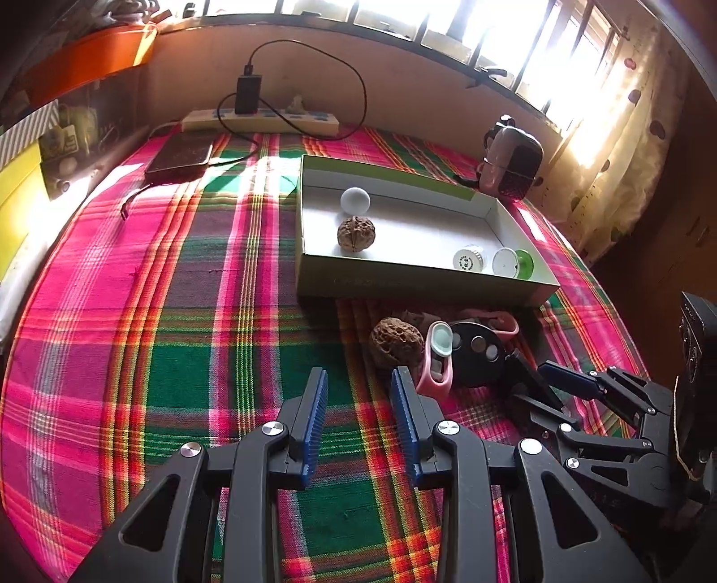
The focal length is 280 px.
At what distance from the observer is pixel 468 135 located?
537mm

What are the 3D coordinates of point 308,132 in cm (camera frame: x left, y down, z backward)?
(8.0, -27.2, -37.0)

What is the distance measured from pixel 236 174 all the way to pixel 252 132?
0.526 feet

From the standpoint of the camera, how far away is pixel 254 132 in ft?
1.131

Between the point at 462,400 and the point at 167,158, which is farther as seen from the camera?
the point at 167,158

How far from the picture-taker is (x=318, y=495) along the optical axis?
4.15 inches

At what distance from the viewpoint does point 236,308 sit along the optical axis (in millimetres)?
156

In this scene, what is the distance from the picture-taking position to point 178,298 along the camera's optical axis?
148 millimetres

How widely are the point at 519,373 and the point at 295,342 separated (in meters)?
0.140

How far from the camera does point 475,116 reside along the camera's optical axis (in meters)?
0.496

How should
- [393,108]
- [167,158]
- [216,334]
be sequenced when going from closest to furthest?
1. [216,334]
2. [167,158]
3. [393,108]

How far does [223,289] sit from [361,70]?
504 millimetres

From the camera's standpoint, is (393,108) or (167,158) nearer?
(167,158)

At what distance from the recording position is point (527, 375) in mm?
148

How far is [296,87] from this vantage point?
39.3cm

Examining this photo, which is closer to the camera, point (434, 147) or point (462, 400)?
point (462, 400)

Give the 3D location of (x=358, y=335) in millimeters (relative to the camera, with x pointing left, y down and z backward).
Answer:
(0, 19, -168)

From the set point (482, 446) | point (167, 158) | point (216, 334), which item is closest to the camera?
point (482, 446)

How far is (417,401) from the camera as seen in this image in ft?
0.305

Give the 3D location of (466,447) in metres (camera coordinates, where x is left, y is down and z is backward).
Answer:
(-0.031, 0.041, -0.068)

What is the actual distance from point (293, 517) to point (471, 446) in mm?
88

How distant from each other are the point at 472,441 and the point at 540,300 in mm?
222
